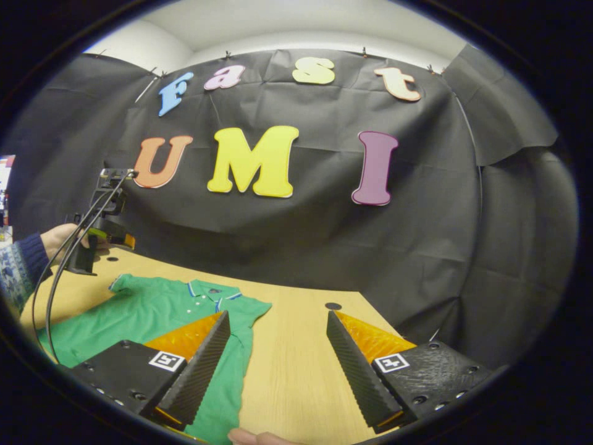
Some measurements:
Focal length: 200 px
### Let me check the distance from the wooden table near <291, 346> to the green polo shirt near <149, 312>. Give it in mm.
355 millimeters.

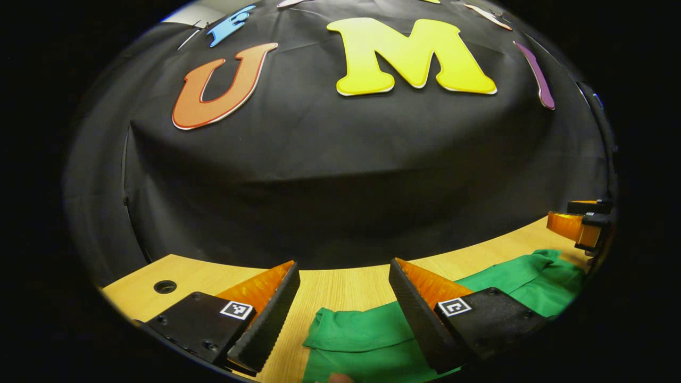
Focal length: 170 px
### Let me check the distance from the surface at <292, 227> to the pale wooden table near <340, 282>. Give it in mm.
163 millimeters.

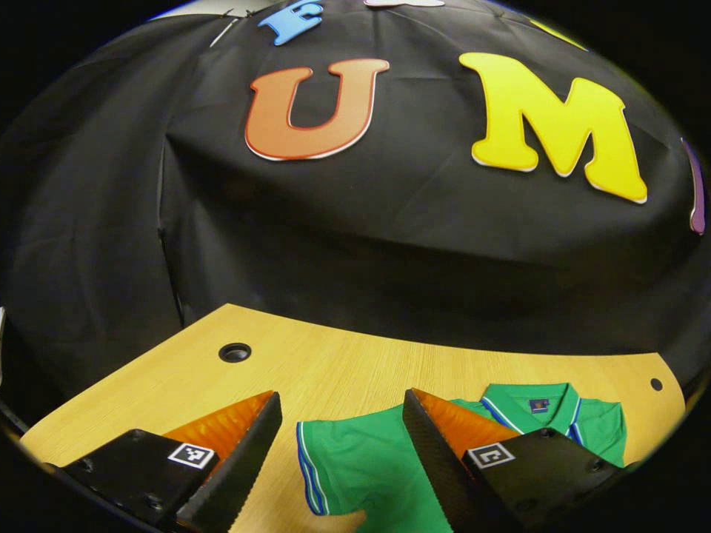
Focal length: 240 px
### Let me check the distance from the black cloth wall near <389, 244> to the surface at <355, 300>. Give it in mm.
132 millimeters.

